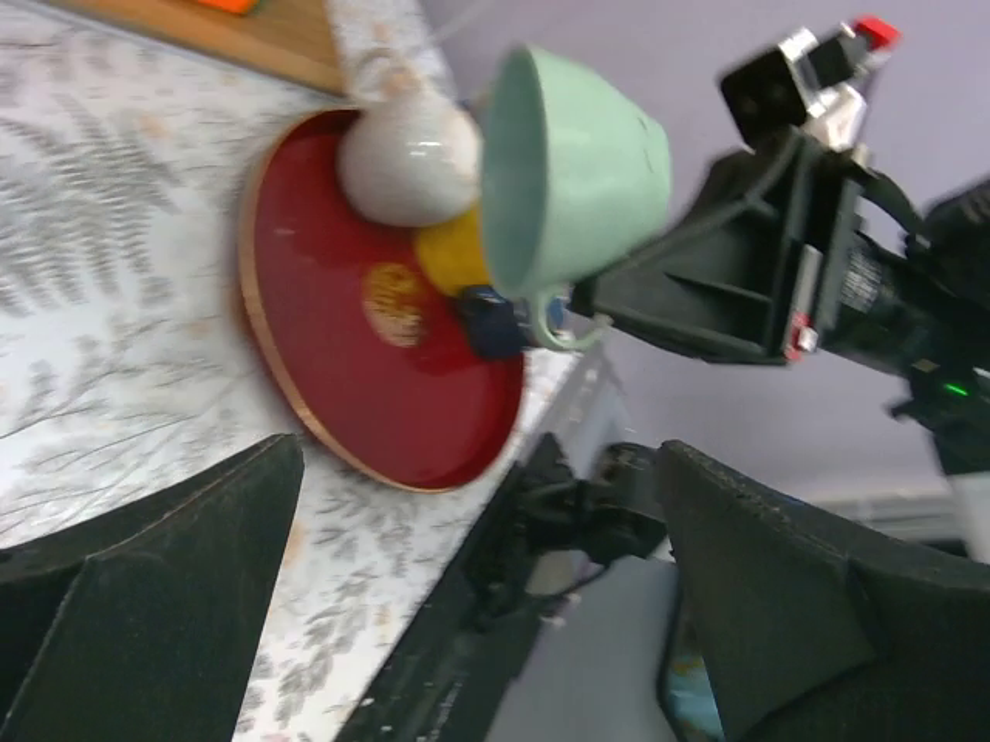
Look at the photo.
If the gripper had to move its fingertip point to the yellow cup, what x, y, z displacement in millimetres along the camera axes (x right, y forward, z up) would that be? (-26, 351, 124)
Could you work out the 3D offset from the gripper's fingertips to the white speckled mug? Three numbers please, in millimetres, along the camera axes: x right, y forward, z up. (-48, 268, 172)
